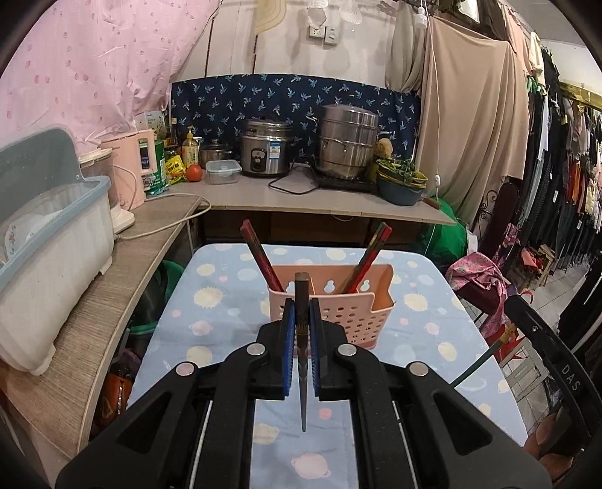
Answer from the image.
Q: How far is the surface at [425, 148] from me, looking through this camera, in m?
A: 1.119
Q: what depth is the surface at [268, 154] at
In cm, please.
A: 95.1
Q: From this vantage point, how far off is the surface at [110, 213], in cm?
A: 34.4
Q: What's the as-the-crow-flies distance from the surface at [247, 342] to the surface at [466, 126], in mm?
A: 1523
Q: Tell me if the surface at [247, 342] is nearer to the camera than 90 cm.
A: Yep
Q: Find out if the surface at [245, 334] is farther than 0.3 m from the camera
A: Yep
